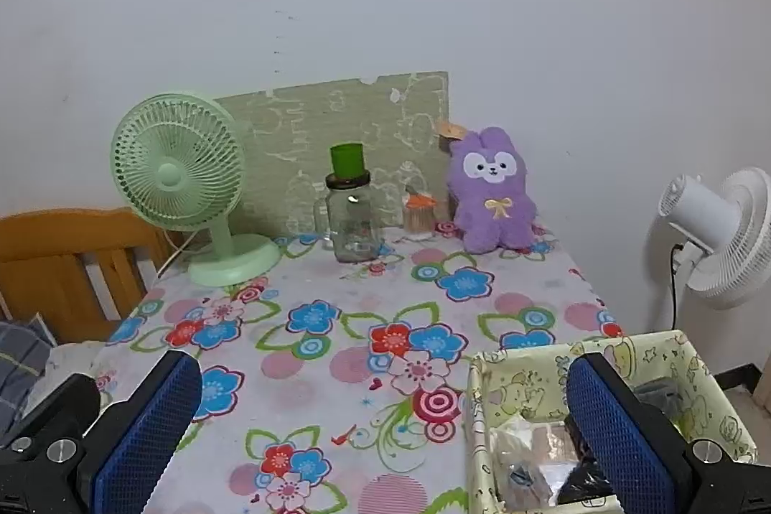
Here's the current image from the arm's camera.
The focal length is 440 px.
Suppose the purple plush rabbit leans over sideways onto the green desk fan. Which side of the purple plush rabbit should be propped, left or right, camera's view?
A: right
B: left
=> B
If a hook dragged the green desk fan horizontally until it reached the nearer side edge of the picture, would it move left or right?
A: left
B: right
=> A
